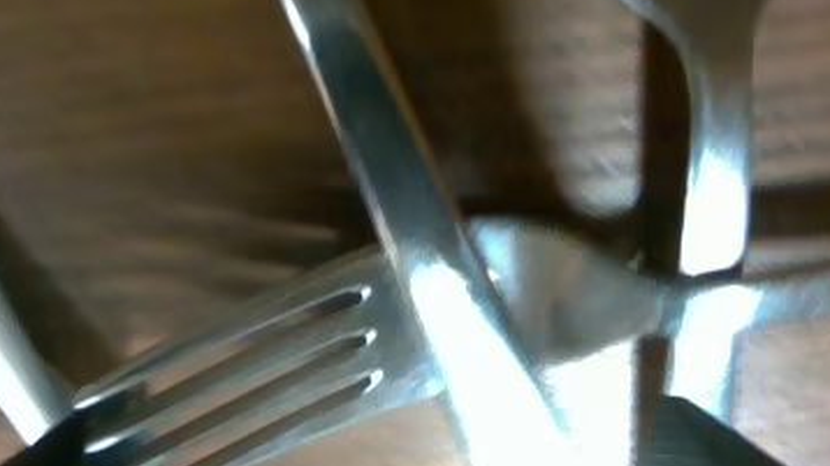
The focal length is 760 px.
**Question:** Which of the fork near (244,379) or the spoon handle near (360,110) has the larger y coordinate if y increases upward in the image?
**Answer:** The spoon handle.

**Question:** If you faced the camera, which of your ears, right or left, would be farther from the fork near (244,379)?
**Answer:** Left.

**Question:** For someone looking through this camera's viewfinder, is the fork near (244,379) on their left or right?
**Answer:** Left.

